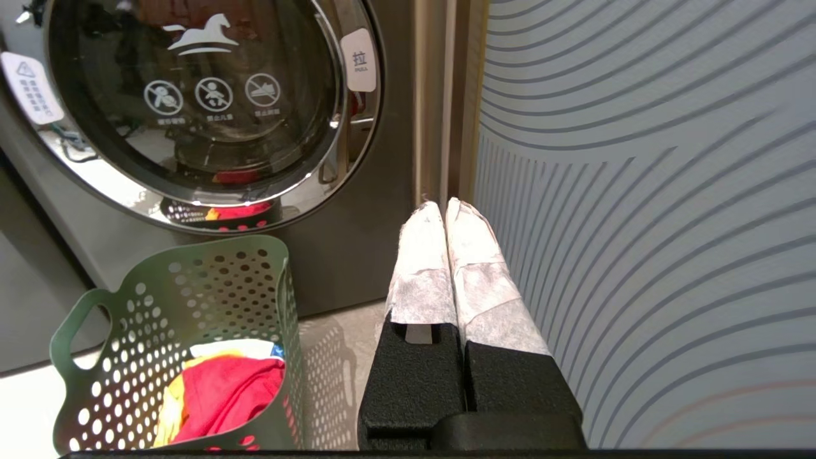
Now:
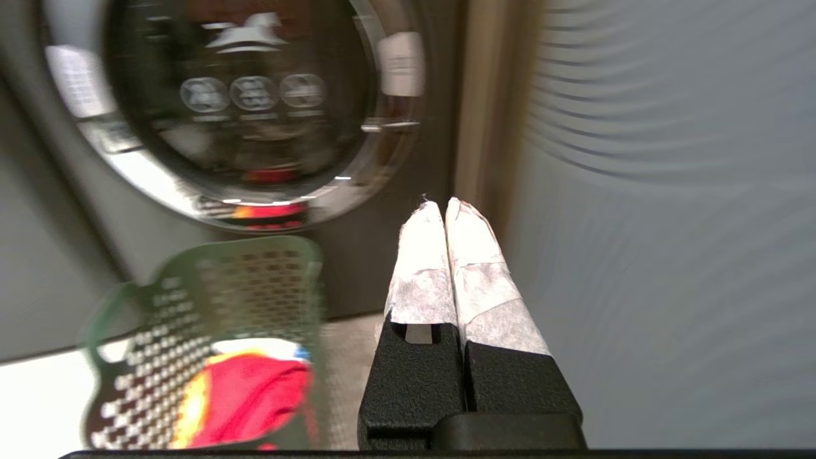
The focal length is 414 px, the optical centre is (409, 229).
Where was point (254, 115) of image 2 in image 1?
[220, 116]
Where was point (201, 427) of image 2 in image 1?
[180, 429]
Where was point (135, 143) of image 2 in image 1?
[96, 150]
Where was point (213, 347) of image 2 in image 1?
[190, 350]
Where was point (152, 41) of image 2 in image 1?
[107, 44]
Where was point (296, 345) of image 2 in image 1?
[273, 344]
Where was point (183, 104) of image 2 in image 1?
[148, 108]
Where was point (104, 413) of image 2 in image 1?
[81, 419]
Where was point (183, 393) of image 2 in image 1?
[163, 396]
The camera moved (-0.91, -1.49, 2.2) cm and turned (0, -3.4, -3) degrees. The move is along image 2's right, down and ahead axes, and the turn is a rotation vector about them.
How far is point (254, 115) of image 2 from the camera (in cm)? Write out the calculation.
Same point in image 1: (220, 116)
Lens distortion: small
Without the rotation = (220, 116) rotated by (0, 3.4, 3) degrees = (255, 110)
Shift in y = 110 - 115 = -5 px, too small to triangulate
Depth ≈ 65.5 cm
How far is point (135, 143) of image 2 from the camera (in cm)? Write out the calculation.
Same point in image 1: (96, 150)
Lens distortion: small
Without the rotation = (96, 150) rotated by (0, 3.4, 3) degrees = (137, 138)
Shift in y = 138 - 143 = -5 px, too small to triangulate
Depth ≈ 64.3 cm
